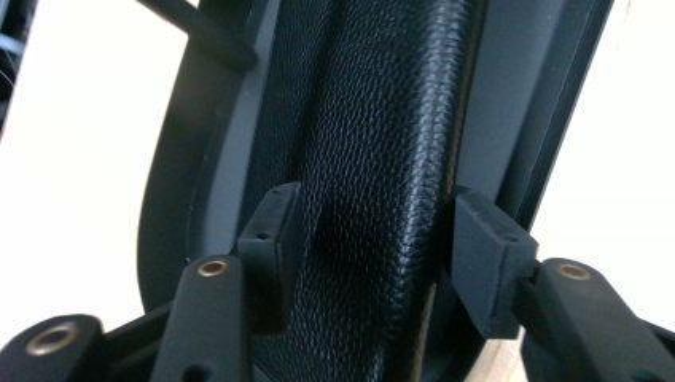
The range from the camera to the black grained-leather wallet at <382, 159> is 9.6 centimetres.
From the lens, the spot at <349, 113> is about 10.9 centimetres away.
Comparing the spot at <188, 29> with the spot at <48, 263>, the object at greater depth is the spot at <48, 263>.
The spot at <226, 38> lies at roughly 15.8 centimetres from the camera.
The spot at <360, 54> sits 11.0 centimetres from the camera.
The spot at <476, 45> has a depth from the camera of 9.2 centimetres.
